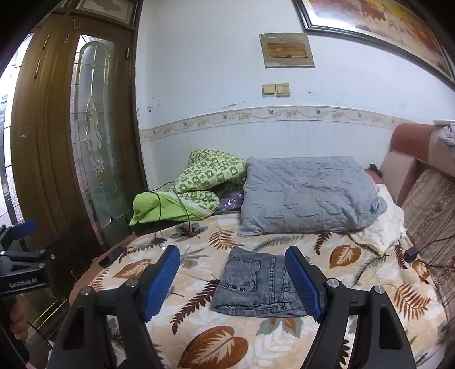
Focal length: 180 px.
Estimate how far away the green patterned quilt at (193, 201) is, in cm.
91.5
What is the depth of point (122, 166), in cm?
108.1
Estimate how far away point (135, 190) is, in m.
1.227
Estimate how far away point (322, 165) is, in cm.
72.6
